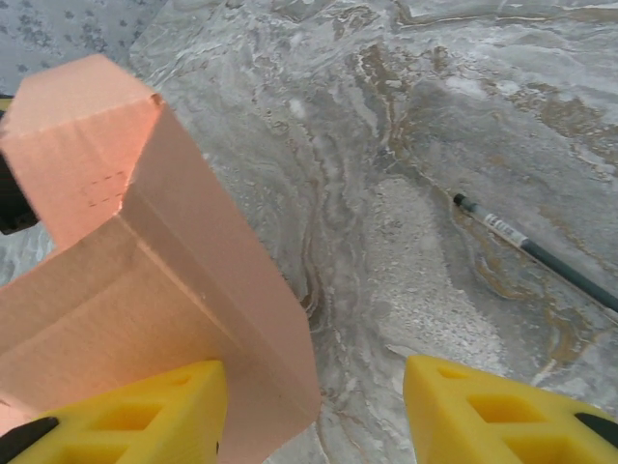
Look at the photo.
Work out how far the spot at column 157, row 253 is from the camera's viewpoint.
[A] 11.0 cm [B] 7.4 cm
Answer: B
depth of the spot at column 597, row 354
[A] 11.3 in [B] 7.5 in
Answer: B
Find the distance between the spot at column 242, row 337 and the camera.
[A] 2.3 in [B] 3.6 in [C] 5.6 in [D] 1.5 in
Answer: B
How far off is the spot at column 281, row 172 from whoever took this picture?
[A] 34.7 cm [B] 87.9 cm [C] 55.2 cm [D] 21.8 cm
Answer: A
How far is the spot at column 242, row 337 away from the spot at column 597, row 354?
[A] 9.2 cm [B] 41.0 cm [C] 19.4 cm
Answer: C
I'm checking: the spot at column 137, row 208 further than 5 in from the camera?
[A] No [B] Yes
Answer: A
